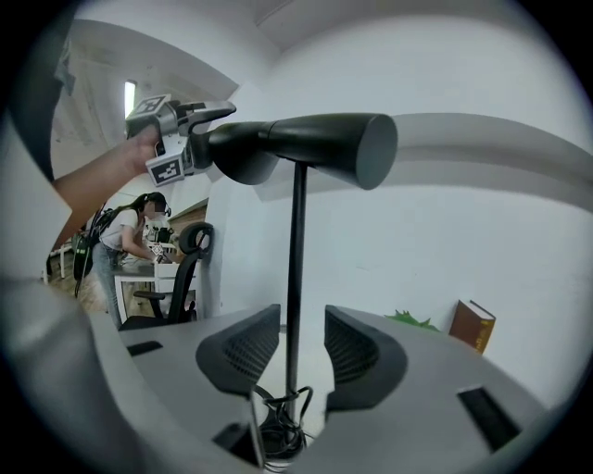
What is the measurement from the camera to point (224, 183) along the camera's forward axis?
734mm

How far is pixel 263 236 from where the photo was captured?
0.73 meters

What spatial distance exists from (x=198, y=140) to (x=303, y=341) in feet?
2.35

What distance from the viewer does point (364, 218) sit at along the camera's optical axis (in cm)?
45.0

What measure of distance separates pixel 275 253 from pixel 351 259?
14.04 inches

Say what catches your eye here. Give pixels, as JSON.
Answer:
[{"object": "stem", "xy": [295, 259]}]

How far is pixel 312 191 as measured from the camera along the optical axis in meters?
0.59

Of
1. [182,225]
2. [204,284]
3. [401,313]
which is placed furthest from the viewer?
[182,225]

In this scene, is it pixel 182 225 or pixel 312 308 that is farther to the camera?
pixel 182 225

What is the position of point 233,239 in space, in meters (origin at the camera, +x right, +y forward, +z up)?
(-0.320, 0.665, -0.020)

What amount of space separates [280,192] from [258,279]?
0.47 meters

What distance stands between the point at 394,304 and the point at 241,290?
688 millimetres

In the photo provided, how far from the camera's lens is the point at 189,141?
177 mm

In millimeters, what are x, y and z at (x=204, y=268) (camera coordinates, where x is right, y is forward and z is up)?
(-572, 752, -200)

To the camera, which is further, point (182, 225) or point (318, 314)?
point (182, 225)

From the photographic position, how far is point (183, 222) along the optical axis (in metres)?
2.05

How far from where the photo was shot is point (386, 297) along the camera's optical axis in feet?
1.22

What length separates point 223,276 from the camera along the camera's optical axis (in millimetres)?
619
